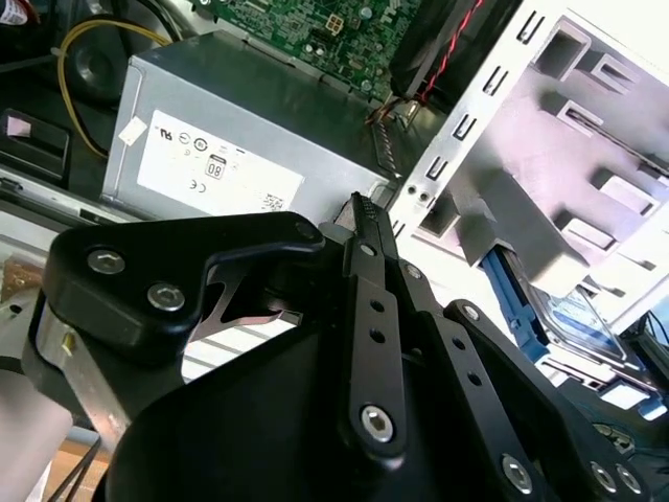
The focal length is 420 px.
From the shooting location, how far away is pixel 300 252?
0.363ft

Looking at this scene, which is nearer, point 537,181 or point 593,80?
point 593,80

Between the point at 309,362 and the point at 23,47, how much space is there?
1.073 ft

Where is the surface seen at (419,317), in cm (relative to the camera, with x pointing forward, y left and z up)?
(10.5, -2.2, -1.8)

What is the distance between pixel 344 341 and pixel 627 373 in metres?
0.299

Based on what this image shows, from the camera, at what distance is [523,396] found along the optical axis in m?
0.099

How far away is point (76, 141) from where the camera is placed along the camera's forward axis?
0.904 feet

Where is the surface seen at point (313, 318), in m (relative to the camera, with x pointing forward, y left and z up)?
(0.113, 0.005, -0.019)

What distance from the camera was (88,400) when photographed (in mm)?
76

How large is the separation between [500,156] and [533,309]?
13.8 cm

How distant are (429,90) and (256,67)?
0.134 m

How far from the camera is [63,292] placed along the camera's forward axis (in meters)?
0.073

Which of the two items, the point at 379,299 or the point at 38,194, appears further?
the point at 38,194

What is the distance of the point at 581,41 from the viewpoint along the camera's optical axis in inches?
10.84

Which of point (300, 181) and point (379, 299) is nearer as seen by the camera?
point (379, 299)

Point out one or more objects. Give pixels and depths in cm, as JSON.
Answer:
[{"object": "holder", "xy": [555, 156], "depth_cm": 35.5}, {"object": "disk", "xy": [572, 314], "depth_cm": 32.0}]

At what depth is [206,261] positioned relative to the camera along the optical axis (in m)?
0.090

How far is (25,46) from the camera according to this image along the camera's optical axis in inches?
11.05
